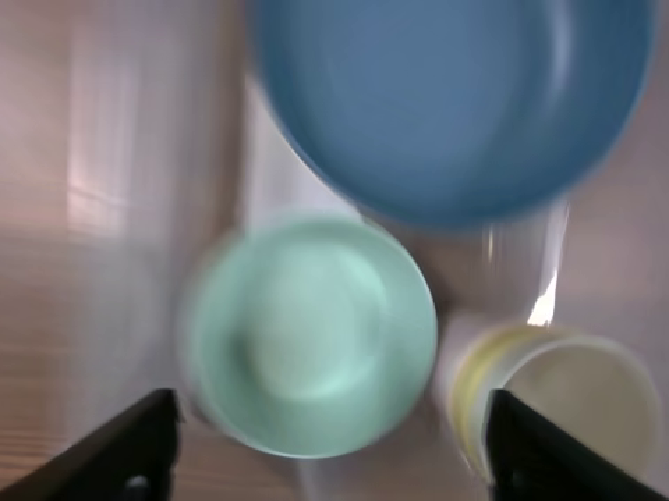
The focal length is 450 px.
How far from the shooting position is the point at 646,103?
30.6 cm

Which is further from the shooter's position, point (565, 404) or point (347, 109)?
point (347, 109)

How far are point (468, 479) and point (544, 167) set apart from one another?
21.0 centimetres

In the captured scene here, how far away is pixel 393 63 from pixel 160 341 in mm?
219

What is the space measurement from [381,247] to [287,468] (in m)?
0.155

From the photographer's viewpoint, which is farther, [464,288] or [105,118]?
[464,288]

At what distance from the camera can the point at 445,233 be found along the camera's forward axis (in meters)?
0.292

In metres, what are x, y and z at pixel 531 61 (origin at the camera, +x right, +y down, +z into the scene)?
(0.120, -0.115, 0.274)

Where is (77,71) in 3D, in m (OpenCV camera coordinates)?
(-0.147, -0.102, 0.257)

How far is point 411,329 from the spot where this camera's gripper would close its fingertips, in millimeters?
178

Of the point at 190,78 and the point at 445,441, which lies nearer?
the point at 190,78

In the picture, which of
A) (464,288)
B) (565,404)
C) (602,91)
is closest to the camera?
(565,404)

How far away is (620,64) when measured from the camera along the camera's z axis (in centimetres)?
24.7

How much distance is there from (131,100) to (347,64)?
0.128 meters

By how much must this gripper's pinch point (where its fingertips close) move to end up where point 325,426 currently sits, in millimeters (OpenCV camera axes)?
(-5, 69, 169)

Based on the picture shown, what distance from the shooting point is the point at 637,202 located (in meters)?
0.310

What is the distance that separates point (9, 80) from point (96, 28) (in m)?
0.057

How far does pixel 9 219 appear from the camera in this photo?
25.7 centimetres

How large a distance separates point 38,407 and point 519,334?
27.0 cm

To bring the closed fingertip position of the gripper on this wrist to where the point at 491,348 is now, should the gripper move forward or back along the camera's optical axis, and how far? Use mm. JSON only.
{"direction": "forward", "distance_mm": 98}

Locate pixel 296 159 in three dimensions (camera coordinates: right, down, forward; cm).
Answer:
(-2.3, -5.6, 27.7)

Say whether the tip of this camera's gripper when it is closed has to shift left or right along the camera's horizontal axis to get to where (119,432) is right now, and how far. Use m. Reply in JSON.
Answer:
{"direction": "left", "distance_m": 0.034}

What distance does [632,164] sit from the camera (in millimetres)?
307

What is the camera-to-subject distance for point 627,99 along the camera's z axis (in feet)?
0.789

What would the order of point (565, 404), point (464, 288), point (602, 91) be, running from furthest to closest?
point (464, 288) > point (602, 91) > point (565, 404)

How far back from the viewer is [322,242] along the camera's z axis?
0.917 feet

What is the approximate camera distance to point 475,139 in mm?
273
